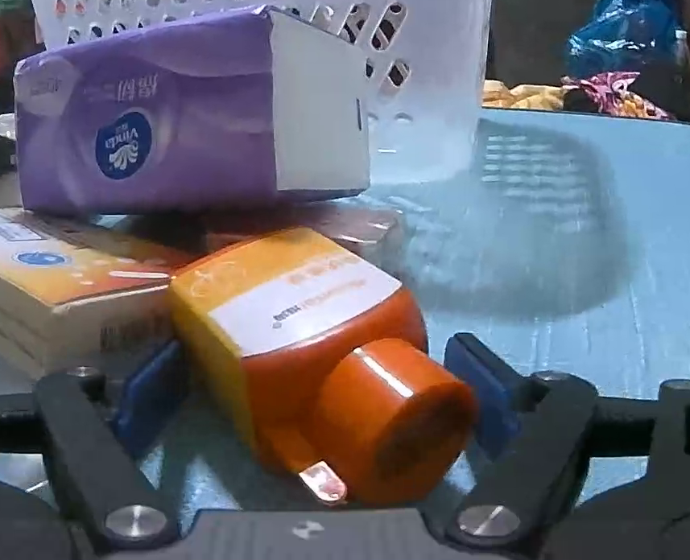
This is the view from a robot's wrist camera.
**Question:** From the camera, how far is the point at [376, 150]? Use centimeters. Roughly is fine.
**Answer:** about 28 centimeters

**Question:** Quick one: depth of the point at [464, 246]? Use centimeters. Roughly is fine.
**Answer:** about 23 centimeters

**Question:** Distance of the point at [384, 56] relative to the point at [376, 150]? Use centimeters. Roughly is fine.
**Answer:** about 5 centimeters

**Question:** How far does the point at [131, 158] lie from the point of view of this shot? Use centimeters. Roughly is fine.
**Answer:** about 19 centimeters

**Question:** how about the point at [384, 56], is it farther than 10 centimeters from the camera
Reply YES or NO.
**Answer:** YES

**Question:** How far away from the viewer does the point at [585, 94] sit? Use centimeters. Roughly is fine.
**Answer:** about 112 centimeters

